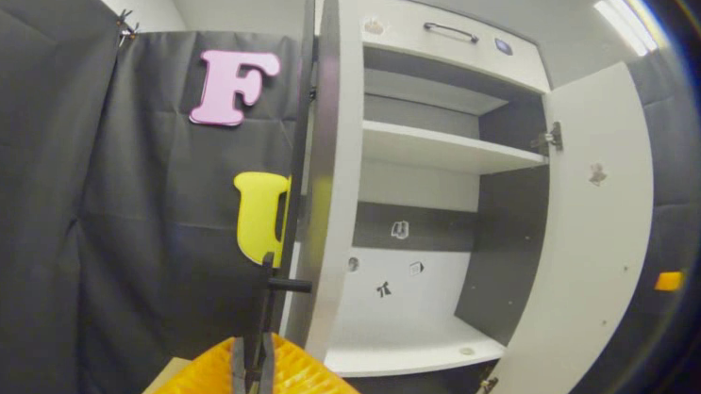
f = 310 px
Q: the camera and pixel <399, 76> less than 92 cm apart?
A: Yep
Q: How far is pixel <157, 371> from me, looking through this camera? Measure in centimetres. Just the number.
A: 76.4
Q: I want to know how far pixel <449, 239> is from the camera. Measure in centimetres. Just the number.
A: 83.0
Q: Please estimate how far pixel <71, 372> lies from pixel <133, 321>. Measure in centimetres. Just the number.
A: 35.7
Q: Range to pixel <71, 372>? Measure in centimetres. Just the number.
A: 51.3
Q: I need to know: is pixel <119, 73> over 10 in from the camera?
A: Yep
